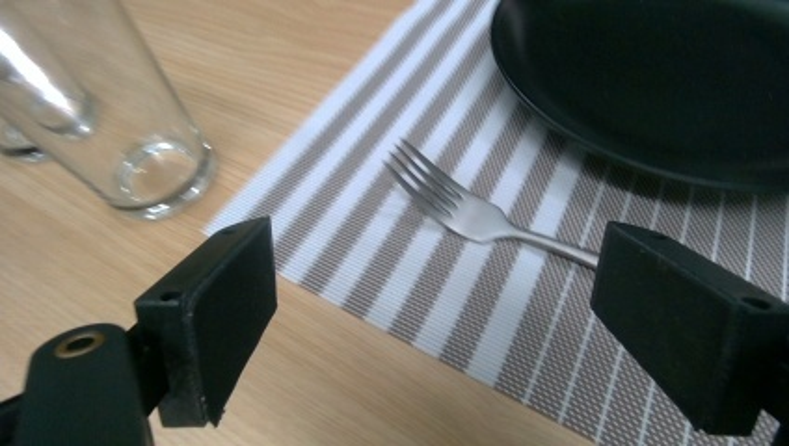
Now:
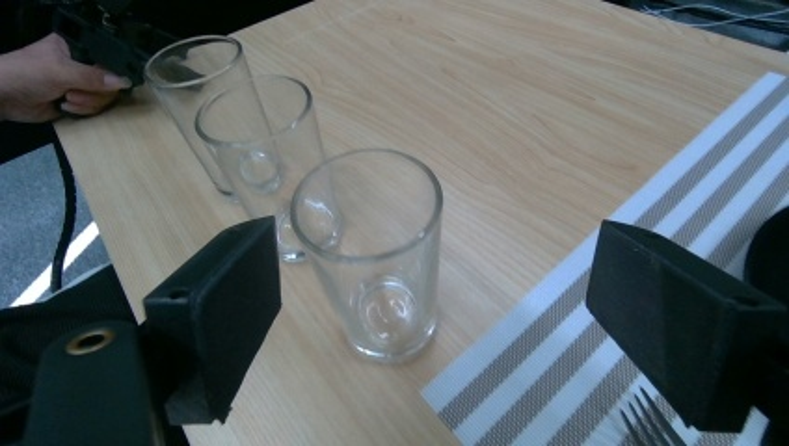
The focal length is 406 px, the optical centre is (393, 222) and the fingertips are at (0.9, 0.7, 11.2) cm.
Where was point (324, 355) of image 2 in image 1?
[90, 234]
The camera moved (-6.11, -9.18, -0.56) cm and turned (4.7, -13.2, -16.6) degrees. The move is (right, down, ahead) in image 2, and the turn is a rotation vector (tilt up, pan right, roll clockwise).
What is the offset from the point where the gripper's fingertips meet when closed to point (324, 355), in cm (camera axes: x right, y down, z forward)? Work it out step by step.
In image 1: (90, 234)
Lens distortion: small
Without the rotation = (90, 234) rotated by (-4.7, 13.2, 16.6) degrees = (219, 200)
Parallax in y = 200 - 355 = -155 px
Pixels from centre = 200 - 222 = -22 px
Depth = (focal length * move down - pixels from centre * move ahead) / parallax = (406 * (-9.18) - (-22) * (-0.56)) / (-155) = (-3727.08 - 12.32) / (-155) = -3739.4 / (-155) = 24.1 cm
Right of the camera = (x - centre x) * depth / focal length = (324 - 393) * 24.1 / 406 = -4.1 cm
Down from the camera = (y - centre y) * depth / focal length = (355 - 222) * 24.1 / 406 = 7.9 cm
From the fingertips = (right, down, depth) - fingertips = (-4.1, 7.9, 24.1) - (0.9, 0.7, 11.2) = (-5.0, 7.2, 12.9) cm
If I closed now, would that point be between the fingertips? no
